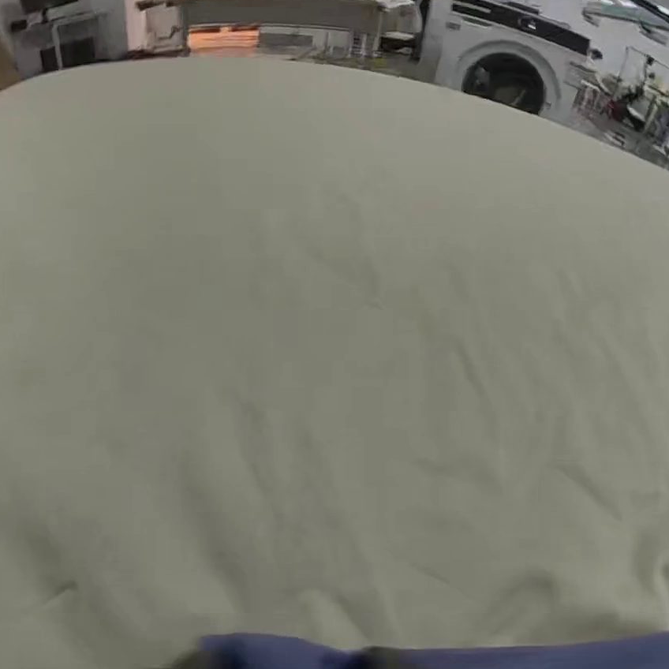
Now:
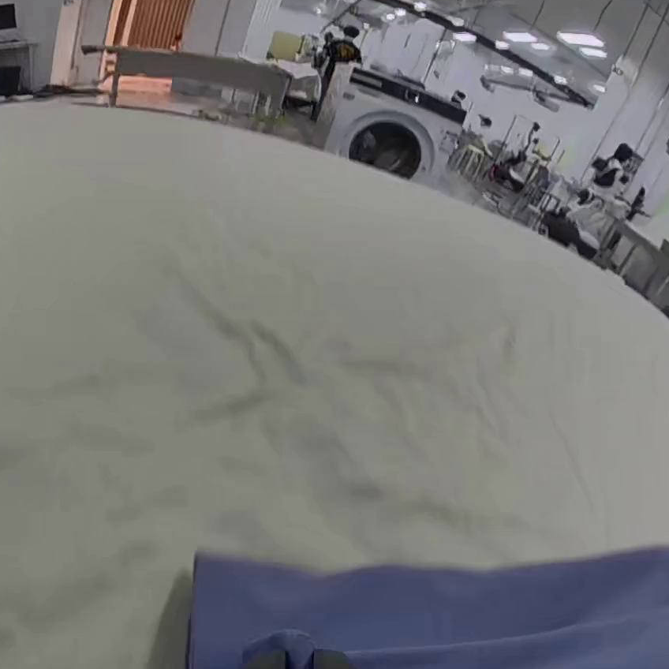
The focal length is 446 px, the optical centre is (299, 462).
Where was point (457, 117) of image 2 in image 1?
[580, 45]
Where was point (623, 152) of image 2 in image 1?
out of view
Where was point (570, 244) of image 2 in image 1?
out of view
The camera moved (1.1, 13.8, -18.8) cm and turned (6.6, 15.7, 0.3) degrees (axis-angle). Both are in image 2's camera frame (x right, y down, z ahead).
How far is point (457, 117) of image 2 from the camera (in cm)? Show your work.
Match in image 1: (580, 45)
Lens distortion: too large to triangulate
Estimated depth ≈ 159.6 cm
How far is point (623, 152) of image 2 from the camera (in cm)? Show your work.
Match in image 1: out of view, so can't triangulate
Estimated depth ≈ 325.2 cm
